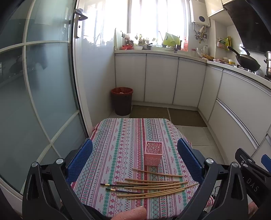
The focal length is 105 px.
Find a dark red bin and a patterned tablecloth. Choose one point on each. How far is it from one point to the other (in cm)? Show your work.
Dark red bin: pixel (122, 100), depth ≈ 118.7 cm
Patterned tablecloth: pixel (118, 144), depth ≈ 56.4 cm
Difference across the image ≈ 30.6 cm
Depth difference = 118.7 - 56.4 = 62.3 cm
Distance = √(difference across the image² + depth difference²) = √(30.6² + 62.3²) = 69.4 cm
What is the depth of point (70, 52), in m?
0.366
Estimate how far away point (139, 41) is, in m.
1.526
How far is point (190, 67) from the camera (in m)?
1.113
